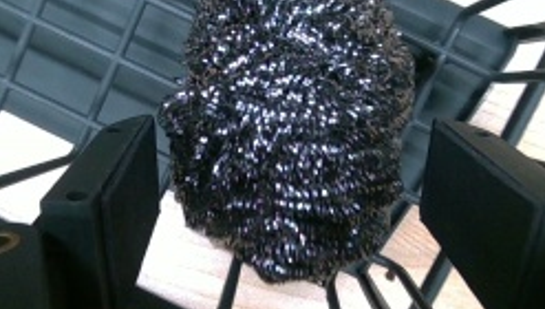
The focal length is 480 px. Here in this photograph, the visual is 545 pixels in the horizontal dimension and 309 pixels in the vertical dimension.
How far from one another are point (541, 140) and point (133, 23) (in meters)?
0.149

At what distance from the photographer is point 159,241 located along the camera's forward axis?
18.5 cm

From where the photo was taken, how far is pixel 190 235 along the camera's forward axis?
184 mm

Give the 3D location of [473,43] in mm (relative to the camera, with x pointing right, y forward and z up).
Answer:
(64, 155, 36)

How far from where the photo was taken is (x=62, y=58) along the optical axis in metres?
0.155

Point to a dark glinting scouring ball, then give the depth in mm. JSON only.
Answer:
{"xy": [287, 104], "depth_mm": 87}

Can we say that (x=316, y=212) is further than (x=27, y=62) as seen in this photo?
No

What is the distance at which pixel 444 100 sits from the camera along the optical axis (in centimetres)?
15.8

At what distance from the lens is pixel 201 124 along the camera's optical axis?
0.292 feet

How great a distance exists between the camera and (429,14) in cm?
15.9

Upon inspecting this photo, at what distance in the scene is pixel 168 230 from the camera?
18.4cm

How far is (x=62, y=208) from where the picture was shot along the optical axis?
0.068m

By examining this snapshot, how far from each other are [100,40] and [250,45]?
0.275ft

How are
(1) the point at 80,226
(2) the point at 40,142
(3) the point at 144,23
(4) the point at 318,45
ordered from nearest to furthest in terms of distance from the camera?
1. (1) the point at 80,226
2. (4) the point at 318,45
3. (3) the point at 144,23
4. (2) the point at 40,142

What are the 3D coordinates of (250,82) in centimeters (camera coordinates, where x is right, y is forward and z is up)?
(-0.4, 8.8, 1.3)

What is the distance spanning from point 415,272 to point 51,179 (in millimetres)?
143

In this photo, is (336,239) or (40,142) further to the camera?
(40,142)

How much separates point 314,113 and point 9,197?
14.9 centimetres
